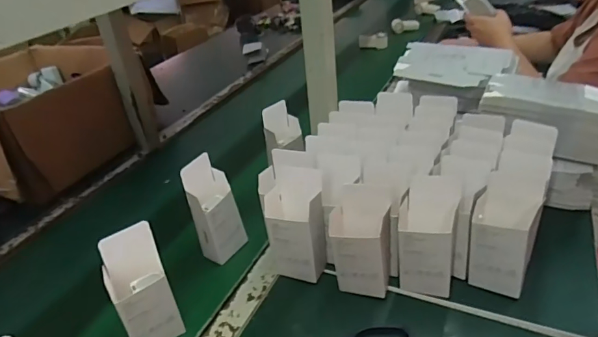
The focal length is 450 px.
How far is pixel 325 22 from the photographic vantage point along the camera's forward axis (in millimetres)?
660

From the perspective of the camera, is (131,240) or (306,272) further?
(306,272)

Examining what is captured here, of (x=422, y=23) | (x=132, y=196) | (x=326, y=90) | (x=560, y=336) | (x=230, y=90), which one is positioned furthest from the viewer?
(x=422, y=23)

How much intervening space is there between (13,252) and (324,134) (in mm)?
561

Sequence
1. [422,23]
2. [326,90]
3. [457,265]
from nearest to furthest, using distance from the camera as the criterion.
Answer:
[457,265]
[326,90]
[422,23]

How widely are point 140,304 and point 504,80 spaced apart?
61.7cm

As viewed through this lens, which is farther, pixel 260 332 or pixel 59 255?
pixel 59 255

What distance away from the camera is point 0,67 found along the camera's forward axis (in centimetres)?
108.8

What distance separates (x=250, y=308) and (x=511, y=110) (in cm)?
47.2

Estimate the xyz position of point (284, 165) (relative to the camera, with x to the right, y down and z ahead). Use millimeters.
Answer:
(-21, -4, 625)

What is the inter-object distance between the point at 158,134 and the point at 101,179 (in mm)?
183

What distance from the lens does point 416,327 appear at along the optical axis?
539 mm

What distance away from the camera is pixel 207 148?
0.987 metres

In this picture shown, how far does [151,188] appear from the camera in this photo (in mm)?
858

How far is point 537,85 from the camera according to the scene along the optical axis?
686mm

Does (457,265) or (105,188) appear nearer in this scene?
(457,265)

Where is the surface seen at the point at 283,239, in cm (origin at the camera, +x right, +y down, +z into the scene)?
(-2.0, 9.4, 59.6)

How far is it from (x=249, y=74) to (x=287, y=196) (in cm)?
82.2

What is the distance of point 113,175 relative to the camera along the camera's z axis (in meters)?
0.911

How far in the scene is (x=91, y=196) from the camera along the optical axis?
0.864m

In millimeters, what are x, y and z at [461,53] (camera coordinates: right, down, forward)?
(302, -214, 831)

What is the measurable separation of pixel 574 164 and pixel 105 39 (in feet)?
2.781

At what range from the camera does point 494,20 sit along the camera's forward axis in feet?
3.049
